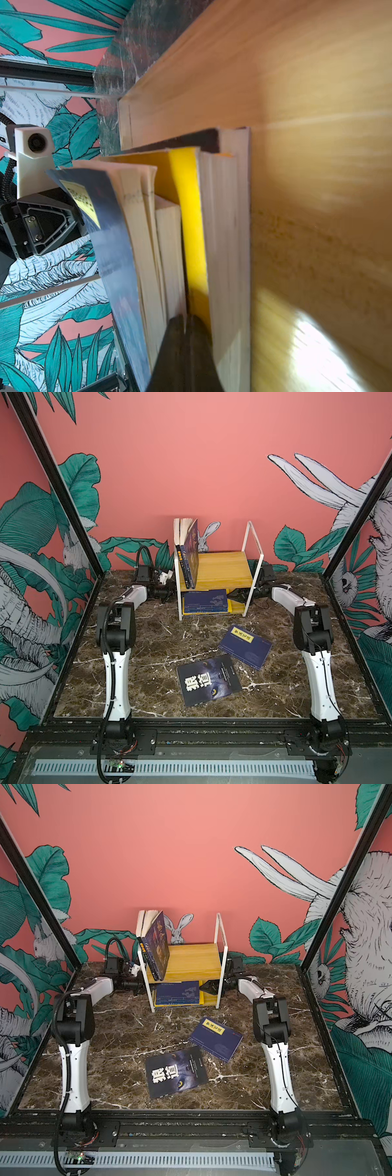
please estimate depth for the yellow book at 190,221 3.2 inches
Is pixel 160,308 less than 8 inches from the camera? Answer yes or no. yes
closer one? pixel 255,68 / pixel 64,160 pixel 255,68
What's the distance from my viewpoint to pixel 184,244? 3.4 inches
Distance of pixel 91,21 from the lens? 13.9 inches
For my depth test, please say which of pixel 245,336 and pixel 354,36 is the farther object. pixel 245,336
